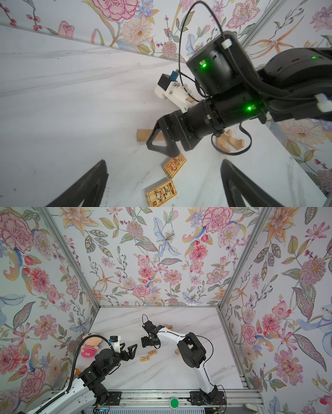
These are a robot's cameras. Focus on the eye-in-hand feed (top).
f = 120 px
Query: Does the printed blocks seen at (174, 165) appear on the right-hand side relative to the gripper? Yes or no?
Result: yes
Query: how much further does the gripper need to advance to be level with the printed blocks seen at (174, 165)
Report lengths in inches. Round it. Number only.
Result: 5
